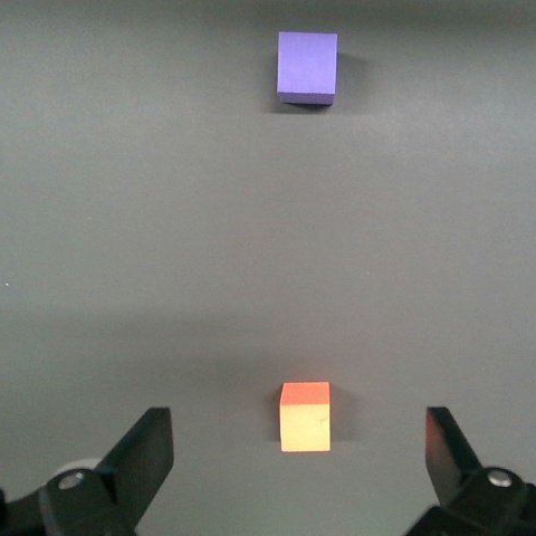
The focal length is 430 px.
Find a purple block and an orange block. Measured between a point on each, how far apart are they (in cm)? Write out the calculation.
Purple block: at (307, 55), depth ≈ 44.4 cm
Orange block: at (305, 407), depth ≈ 51.9 cm
Offset in the image plane ≈ 38.7 cm
Depth offset = 51.9 - 44.4 = 7.5 cm
Distance = sqrt(offset in the image plane^2 + depth offset^2) = sqrt(38.7^2 + 7.5^2) = 39.4 cm
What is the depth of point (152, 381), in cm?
57.4
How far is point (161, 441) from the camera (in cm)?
14.3
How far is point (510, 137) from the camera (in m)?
0.52
